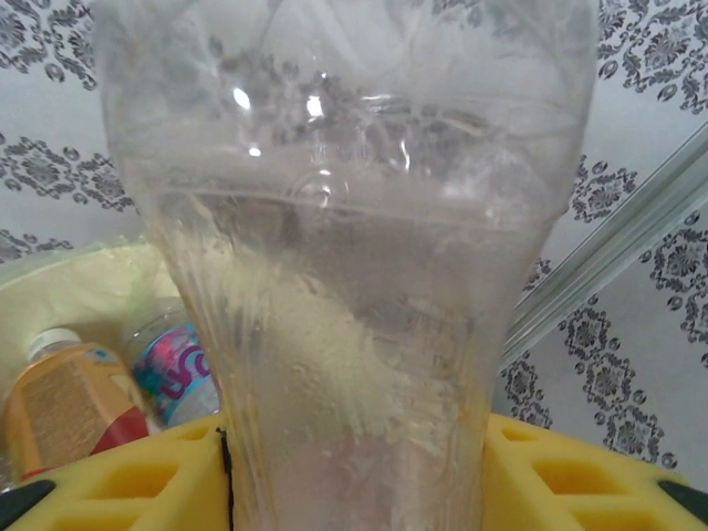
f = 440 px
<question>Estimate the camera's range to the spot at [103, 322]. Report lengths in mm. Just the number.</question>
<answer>297</answer>
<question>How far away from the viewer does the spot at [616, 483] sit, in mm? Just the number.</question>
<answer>64</answer>
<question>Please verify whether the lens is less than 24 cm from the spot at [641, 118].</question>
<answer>nope</answer>
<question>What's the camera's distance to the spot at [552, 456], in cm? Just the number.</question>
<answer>7.1</answer>
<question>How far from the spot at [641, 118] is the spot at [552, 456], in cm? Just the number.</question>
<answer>41.1</answer>
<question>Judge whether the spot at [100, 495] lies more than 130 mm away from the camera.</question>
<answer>nope</answer>
